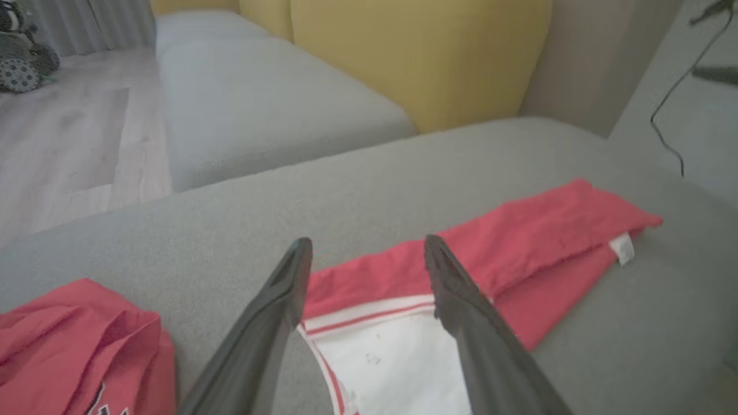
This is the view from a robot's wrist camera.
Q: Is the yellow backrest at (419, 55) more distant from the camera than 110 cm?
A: No.
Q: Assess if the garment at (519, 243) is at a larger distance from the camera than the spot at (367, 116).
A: No.
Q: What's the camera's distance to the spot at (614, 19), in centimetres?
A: Roughly 62.2 cm.
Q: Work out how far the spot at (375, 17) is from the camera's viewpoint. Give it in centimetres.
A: Roughly 84.0 cm.
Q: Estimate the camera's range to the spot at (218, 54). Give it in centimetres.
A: Roughly 101.7 cm.
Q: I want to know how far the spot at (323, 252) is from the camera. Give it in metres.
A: Roughly 0.307 m.
